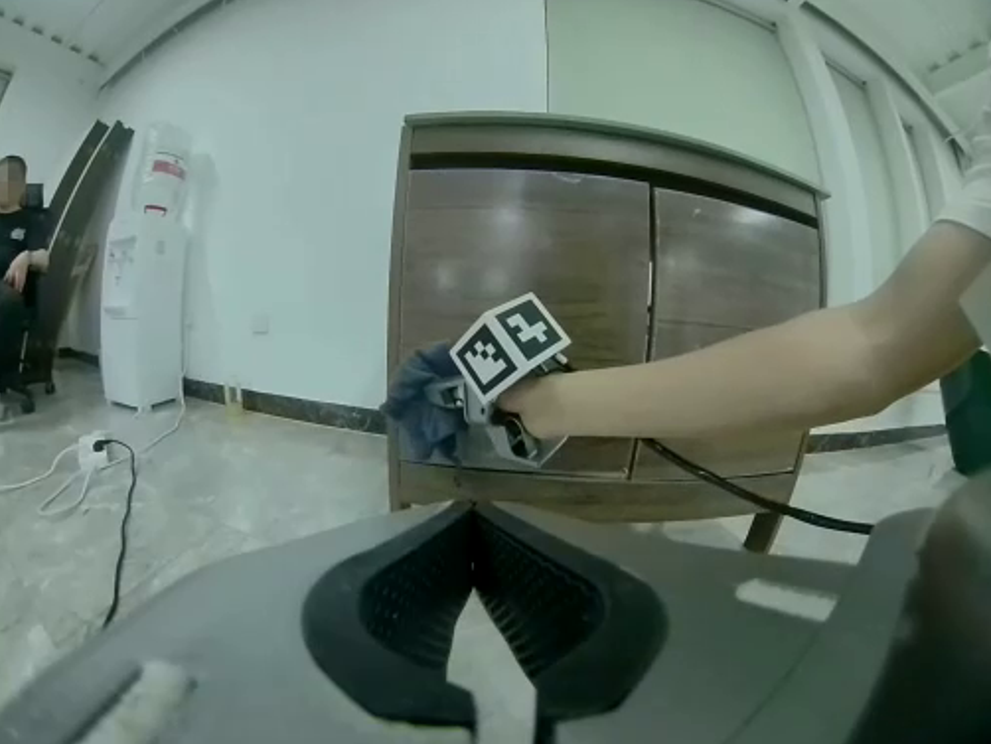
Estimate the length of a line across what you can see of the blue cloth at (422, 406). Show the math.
Physical size ≈ 14.5 cm
Edges: (416, 352), (428, 458)
Apparent size = √((428 − 416)² + (458 − 352)²) = 107 px
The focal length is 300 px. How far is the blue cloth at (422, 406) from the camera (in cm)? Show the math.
Distance from the camera = focal length × physical size / apparent size = 300 × 14.5 / 107 = 40.7 cm
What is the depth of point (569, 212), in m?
0.377
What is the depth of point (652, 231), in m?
0.365
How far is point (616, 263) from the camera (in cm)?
37.8
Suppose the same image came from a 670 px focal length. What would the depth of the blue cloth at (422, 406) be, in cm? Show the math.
Distance from the camera = focal length × physical size / apparent size = 670 × 14.5 / 107 = 90.8 cm
